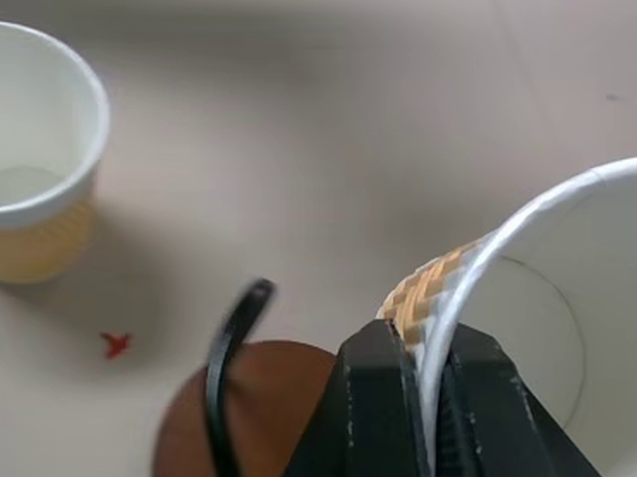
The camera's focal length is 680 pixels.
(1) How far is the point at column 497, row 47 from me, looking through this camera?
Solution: 43.4 cm
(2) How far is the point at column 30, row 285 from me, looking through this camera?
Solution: 29.1 cm
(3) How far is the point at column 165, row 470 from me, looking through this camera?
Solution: 26.6 cm
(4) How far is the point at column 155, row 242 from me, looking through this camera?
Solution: 31.3 cm
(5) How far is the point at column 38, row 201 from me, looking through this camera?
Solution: 22.1 cm
